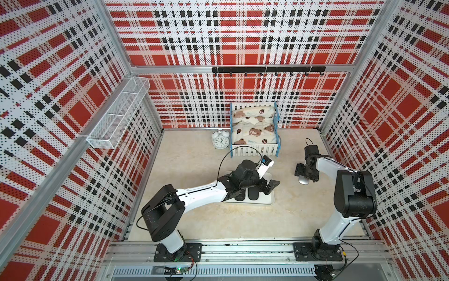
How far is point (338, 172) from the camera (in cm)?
52.8
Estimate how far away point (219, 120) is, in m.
1.26
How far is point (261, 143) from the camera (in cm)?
104.4
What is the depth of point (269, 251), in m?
0.76
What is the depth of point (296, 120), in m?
1.23
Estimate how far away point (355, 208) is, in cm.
49.0
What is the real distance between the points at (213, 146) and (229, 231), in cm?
49.4
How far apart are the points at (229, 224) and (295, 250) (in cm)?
30.9
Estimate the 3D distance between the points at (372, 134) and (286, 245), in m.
0.67
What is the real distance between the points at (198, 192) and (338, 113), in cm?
102.8
